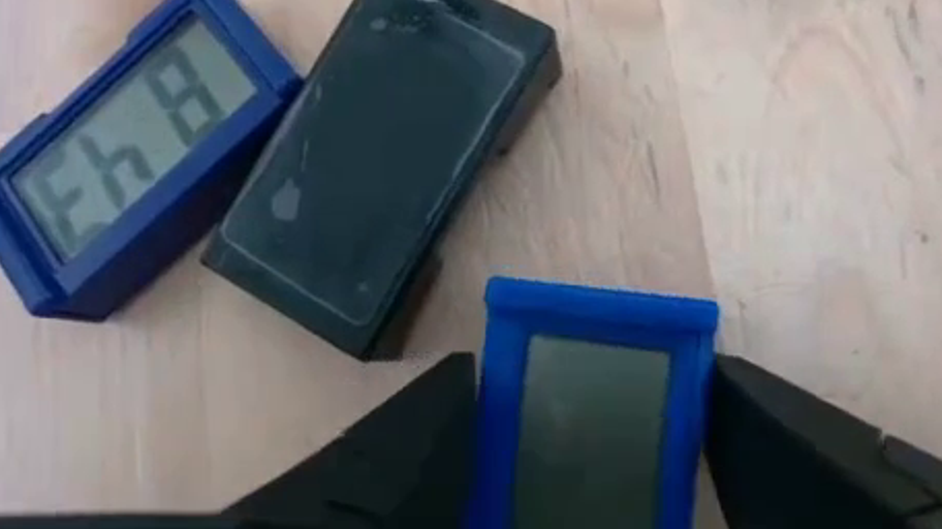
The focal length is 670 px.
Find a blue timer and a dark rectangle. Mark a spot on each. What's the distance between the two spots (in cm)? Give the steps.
Blue timer: pixel (108, 187), depth ≈ 11.1 cm
Dark rectangle: pixel (438, 65), depth ≈ 10.0 cm
Gap in the image plane ≈ 5.9 cm
Depth gap = 11.1 - 10.0 = 1.1 cm
Total distance = sqrt(gap in the image plane^2 + depth gap^2) = sqrt(5.9^2 + 1.1^2) = 6.0 cm
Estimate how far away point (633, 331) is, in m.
0.091
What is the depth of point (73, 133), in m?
0.112
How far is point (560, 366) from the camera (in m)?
0.093
